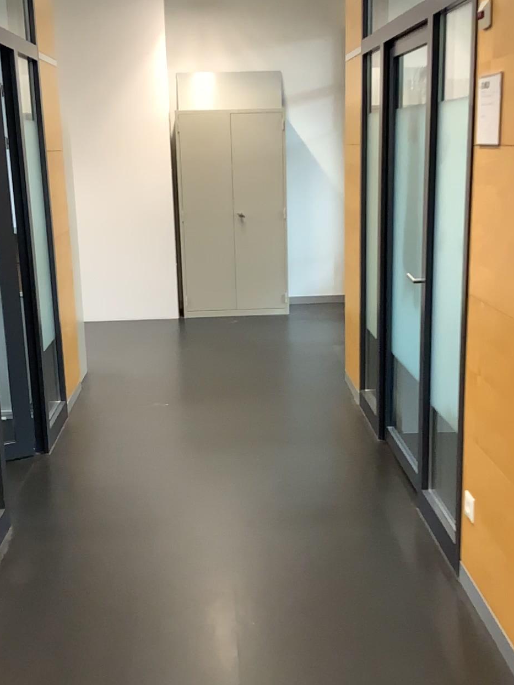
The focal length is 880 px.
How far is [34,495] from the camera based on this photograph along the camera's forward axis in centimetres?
412

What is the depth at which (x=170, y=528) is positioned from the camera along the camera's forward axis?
3742 millimetres

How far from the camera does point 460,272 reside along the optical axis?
10.3 ft

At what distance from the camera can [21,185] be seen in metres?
4.37

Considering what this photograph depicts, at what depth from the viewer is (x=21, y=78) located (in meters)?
4.36

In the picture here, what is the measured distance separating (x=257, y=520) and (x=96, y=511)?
2.38ft

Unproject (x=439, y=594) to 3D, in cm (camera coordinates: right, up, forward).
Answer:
(65, -90, 315)

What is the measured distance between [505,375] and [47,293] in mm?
2812

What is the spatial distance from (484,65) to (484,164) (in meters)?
0.30

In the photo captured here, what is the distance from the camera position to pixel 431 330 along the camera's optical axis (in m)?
3.69

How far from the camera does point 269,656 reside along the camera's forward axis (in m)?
2.81

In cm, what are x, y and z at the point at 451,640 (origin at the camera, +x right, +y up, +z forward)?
(63, -97, 287)

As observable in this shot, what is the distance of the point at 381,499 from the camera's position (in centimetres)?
399

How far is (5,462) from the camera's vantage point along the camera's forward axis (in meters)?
4.48

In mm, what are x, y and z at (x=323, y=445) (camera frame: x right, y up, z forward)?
(355, -552, 4701)
